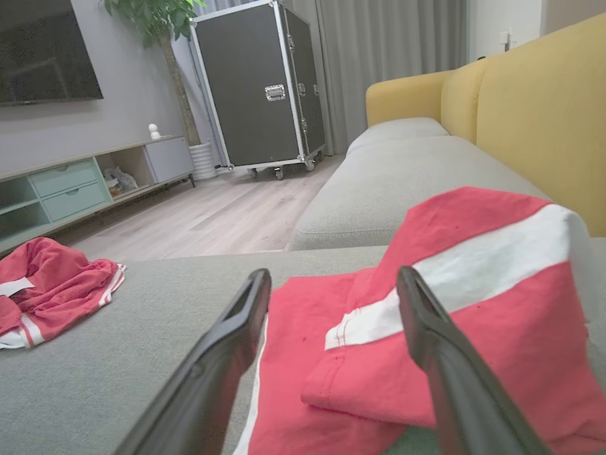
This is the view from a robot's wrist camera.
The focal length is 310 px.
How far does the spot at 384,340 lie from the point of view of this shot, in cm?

about 20.0 cm

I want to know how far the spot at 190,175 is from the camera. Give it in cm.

about 317.6 cm

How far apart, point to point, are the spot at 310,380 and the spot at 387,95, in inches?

about 108.5 in

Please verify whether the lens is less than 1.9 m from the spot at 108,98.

no

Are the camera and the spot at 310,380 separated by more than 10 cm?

yes

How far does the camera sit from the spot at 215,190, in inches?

about 113.0 in

